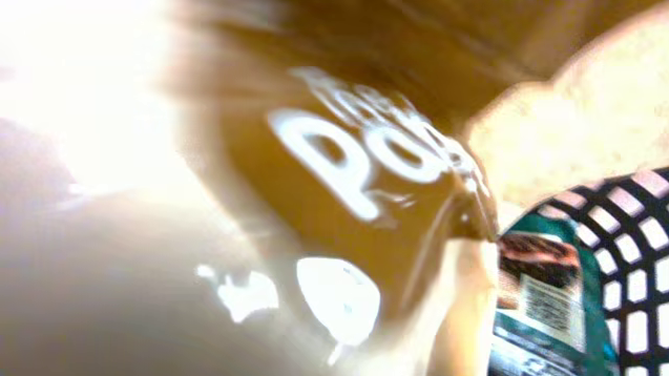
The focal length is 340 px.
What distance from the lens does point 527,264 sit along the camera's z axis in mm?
201

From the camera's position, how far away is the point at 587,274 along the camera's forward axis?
0.202m

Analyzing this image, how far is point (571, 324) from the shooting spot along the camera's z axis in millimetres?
175

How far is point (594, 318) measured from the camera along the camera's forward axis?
0.180 m

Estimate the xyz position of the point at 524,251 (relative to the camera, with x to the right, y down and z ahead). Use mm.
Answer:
(118, 39, 209)

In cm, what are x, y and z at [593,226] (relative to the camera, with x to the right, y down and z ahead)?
(20.4, 3.0, 26.4)

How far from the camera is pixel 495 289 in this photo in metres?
0.188

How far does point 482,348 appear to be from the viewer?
0.165 meters

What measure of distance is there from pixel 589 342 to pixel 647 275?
0.335 feet

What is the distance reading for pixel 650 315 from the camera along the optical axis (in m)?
0.212

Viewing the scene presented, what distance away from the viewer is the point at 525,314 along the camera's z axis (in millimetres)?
177

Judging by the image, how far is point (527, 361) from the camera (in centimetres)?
16.1

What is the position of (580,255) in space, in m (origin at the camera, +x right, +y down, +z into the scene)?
(0.156, 0.043, 0.213)
